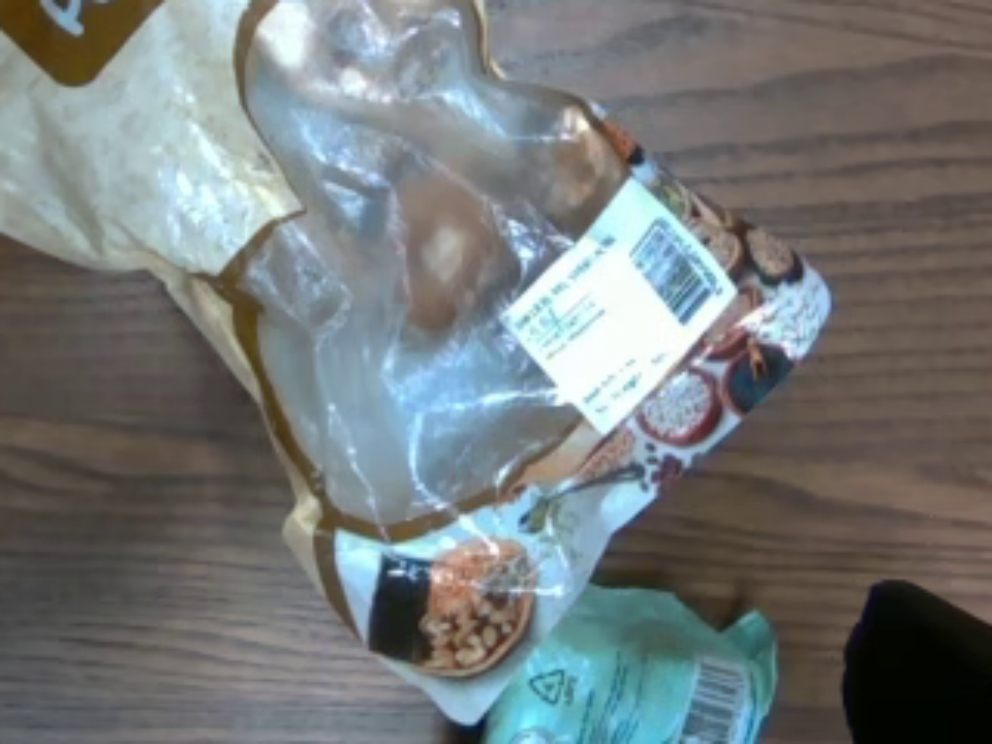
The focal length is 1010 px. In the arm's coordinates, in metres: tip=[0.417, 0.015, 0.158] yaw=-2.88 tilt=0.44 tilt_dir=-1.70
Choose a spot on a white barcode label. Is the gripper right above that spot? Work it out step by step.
White barcode label: at (637, 292)
Going straight down, the gripper lands at: (250, 391)
Offset right in the picture: about 0.088 m
Offset up in the picture: about 0.021 m
Picture right, in the arm's axes = (cos(yaw), sin(yaw)) = (cos(-2.88), sin(-2.88)) = (-0.966, -0.259)
Picture up, in the arm's axes = (-sin(yaw), cos(yaw)) = (0.259, -0.966)
Move = offset right * picture right + offset up * picture up = 0.088 * (-0.966, -0.259) + 0.021 * (0.259, -0.966) = (-0.080, -0.043) m
New position = tip + move = (0.417, 0.015) + (-0.080, -0.043) = (0.337, -0.028) m
Distance to move = sqrt((-0.080)^2 + (-0.043)^2) = 0.091 m
Lined up (within 0.02 m)? 0.091 >= 0.02, so no
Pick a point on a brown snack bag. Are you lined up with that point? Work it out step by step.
Brown snack bag: at (147, 63)
Going straight down, the gripper lands at: (250, 391)
Offset right in the picture: about -0.021 m
Offset up in the picture: about 0.068 m
Picture right, in the arm's axes = (cos(yaw), sin(yaw)) = (cos(-2.88), sin(-2.88)) = (-0.966, -0.259)
Picture up, in the arm's axes = (-sin(yaw), cos(yaw)) = (0.259, -0.966)
Move = offset right * picture right + offset up * picture up = -0.021 * (-0.966, -0.259) + 0.068 * (0.259, -0.966) = (0.038, -0.060) m
New position = tip + move = (0.417, 0.015) + (0.038, -0.060) = (0.455, -0.045) m
Distance to move = sqrt(0.038^2 + (-0.060)^2) = 0.071 m
Lined up (within 0.02 m)? 0.071 >= 0.02, so no
